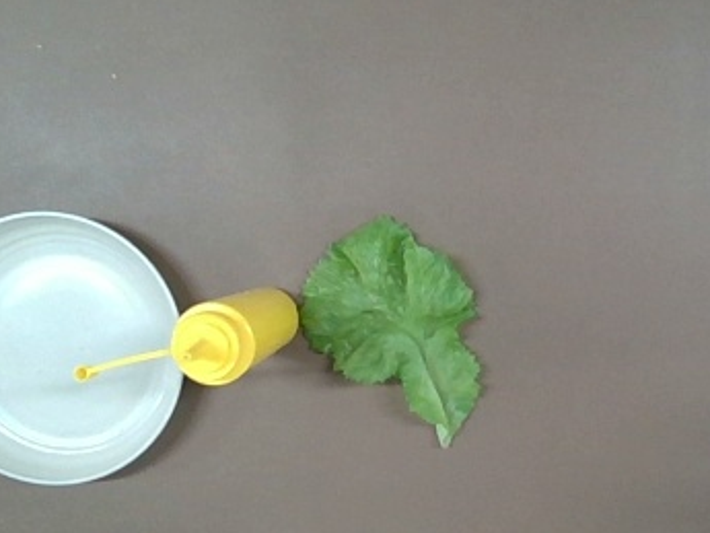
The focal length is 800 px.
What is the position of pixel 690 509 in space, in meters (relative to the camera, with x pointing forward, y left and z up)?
(0.562, -0.251, -0.182)

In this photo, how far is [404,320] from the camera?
0.573 m

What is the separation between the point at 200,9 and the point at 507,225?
27.1 cm

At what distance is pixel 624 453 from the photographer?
0.568 meters

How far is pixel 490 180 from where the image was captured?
575mm

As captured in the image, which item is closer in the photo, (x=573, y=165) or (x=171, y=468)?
(x=573, y=165)

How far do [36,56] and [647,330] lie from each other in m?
0.490

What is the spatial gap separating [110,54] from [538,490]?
449 mm

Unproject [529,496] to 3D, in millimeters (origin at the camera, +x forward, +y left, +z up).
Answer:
(579, -131, -173)

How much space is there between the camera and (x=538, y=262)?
22.54 inches

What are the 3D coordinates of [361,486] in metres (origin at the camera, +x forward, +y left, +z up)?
(0.597, -0.006, -0.166)

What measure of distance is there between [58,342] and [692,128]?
49.1 cm

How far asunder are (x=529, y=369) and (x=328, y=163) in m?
0.211

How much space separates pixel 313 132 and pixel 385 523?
0.970 ft

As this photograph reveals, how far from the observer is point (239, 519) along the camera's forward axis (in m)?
0.611

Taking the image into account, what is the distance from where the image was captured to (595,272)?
0.567 meters

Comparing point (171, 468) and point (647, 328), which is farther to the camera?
point (171, 468)

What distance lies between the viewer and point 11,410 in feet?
2.052

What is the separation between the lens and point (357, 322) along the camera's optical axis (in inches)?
22.87

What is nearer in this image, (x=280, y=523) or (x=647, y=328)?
(x=647, y=328)

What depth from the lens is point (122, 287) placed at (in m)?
0.609
